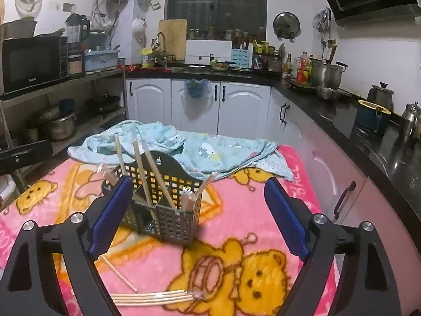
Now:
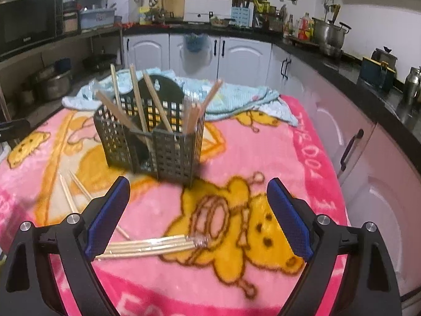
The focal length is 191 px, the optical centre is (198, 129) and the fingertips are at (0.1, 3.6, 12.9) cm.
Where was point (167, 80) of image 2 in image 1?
[167, 157]
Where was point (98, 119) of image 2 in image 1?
[105, 188]
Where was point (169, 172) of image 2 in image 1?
[170, 236]
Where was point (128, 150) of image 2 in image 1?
[133, 215]
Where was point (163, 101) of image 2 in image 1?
[164, 175]
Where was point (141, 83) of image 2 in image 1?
[143, 156]
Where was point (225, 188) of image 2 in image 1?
[220, 249]
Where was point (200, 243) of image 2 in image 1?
[197, 296]
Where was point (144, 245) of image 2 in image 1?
[149, 297]
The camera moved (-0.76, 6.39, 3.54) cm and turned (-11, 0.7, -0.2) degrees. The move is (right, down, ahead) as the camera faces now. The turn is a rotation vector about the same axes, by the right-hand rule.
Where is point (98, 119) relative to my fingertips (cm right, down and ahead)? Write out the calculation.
In image 1: (105, 188)
Lens distortion: too large to triangulate
Depth ≈ 28.0 cm
Right of the camera ≈ -16.3 cm
Down from the camera ≈ -1.7 cm
Offset = (right, down, depth) - fingertips = (-16.3, -1.7, 28.0) - (0.1, 3.6, 12.9) = (-16.4, -5.3, 15.1) cm
Between the fingers? no
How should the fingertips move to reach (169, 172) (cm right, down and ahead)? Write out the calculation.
In image 1: (170, 236)
Lens distortion: too large to triangulate
Depth ≈ 30.7 cm
Right of the camera ≈ -4.9 cm
Down from the camera ≈ 7.1 cm
Offset = (right, down, depth) - fingertips = (-4.9, 7.1, 30.7) - (0.1, 3.6, 12.9) = (-5.0, 3.5, 17.8) cm
Between the fingers? no
